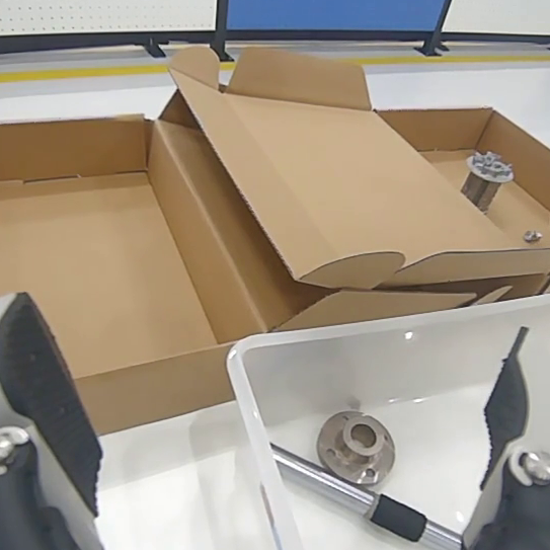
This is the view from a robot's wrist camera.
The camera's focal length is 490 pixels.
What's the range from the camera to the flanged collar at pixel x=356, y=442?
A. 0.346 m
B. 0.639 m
A.
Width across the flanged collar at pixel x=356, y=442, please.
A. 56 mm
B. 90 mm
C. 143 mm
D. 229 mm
A.
